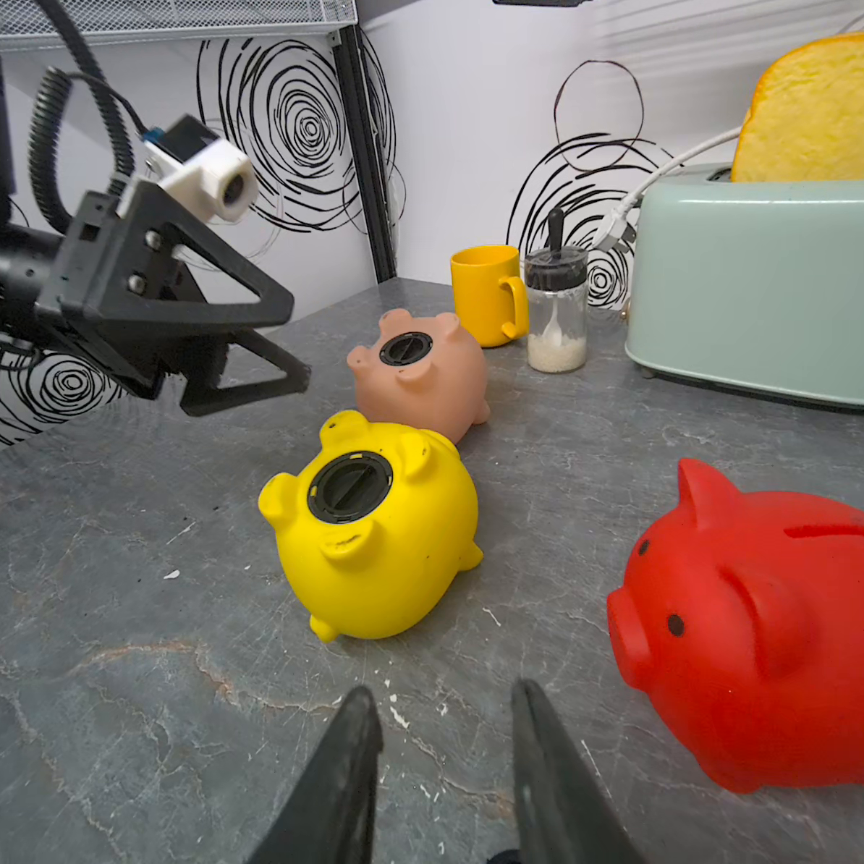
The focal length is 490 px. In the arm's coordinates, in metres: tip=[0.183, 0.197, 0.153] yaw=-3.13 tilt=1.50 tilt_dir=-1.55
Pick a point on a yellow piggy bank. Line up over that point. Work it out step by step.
Yellow piggy bank: pixel (372, 518)
Spot straight below the gripper: below the picture
Gap right in the picture ≈ -0.041 m
Gap up in the picture ≈ 0.117 m
Picture right, in the arm's axes = (cos(yaw), sin(yaw)) = (cos(-3.13), sin(-3.13)) = (-1.000, -0.012)
Picture up, in the arm's axes = (-sin(yaw), cos(yaw)) = (0.012, -1.000)
Move = gap right × picture right + gap up × picture up = -0.041 × (-1.000, -0.012) + 0.117 × (0.012, -1.000) = (0.042, -0.117) m
New position = tip + move = (0.183, 0.197) + (0.042, -0.117) = (0.225, 0.080) m
Length of the move = √(0.042² + (-0.117)²) = 0.124 m
Already lined up (within 0.02 m)? 0.124 ≥ 0.02, so no
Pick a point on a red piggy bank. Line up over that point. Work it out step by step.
Red piggy bank: pixel (792, 639)
Spot straight below the gripper: below the picture
Gap right in the picture ≈ 0.100 m
Gap up in the picture ≈ 0.042 m
Picture right, in the arm's axes = (cos(yaw), sin(yaw)) = (cos(-3.13), sin(-3.13)) = (-1.000, -0.012)
Picture up, in the arm's axes = (-sin(yaw), cos(yaw)) = (0.012, -1.000)
Move = gap right × picture right + gap up × picture up = 0.100 × (-1.000, -0.012) + 0.042 × (0.012, -1.000) = (-0.099, -0.043) m
New position = tip + move = (0.183, 0.197) + (-0.099, -0.043) = (0.084, 0.154) m
Length of the move = √((-0.099)² + (-0.043)²) = 0.108 m
Already lined up (within 0.02 m)? 0.108 ≥ 0.02, so no
